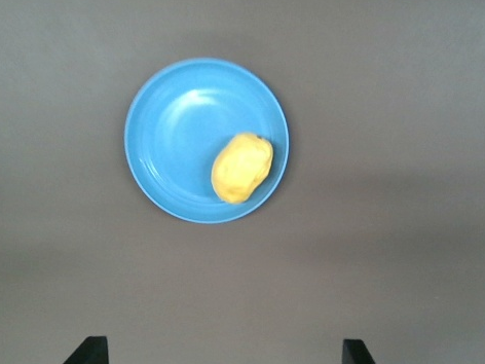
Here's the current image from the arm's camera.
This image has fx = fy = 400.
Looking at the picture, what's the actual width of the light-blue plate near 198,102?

7.8 in

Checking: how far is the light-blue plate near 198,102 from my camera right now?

19.2 in

